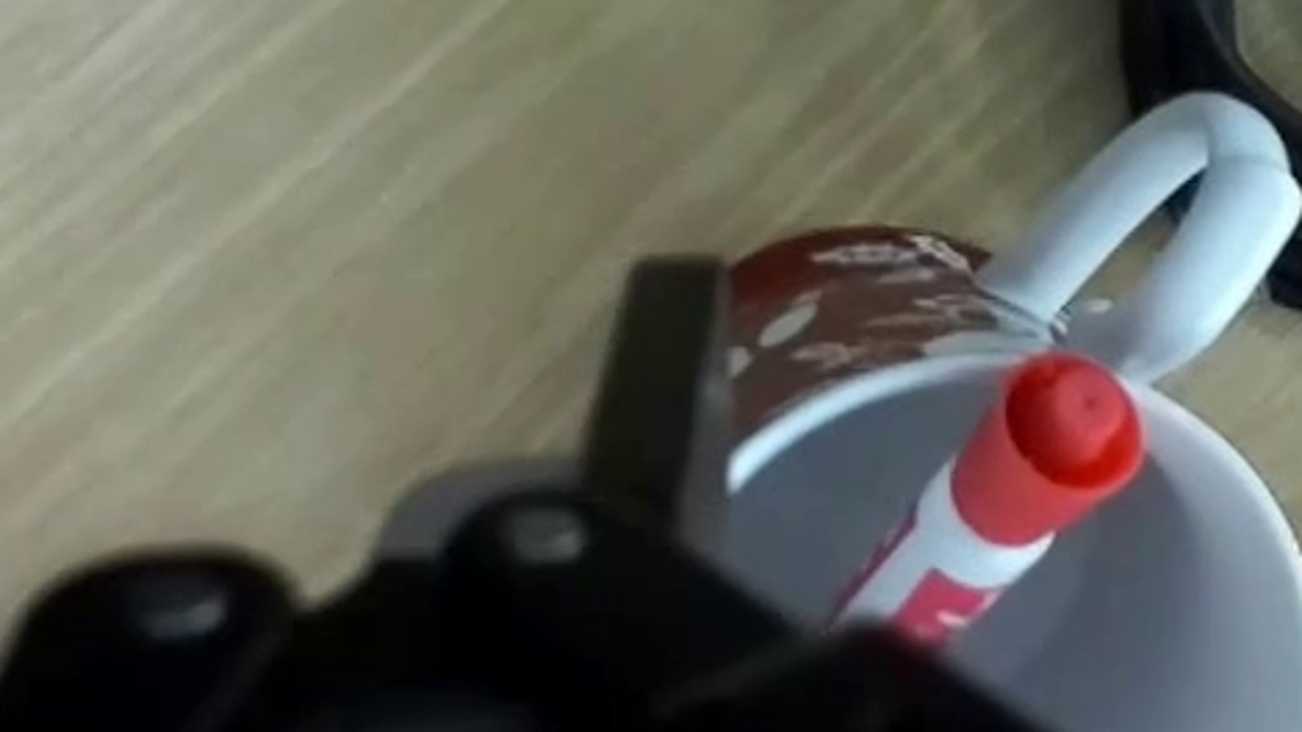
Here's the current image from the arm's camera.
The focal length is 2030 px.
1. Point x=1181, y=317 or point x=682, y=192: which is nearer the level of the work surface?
Point x=682, y=192
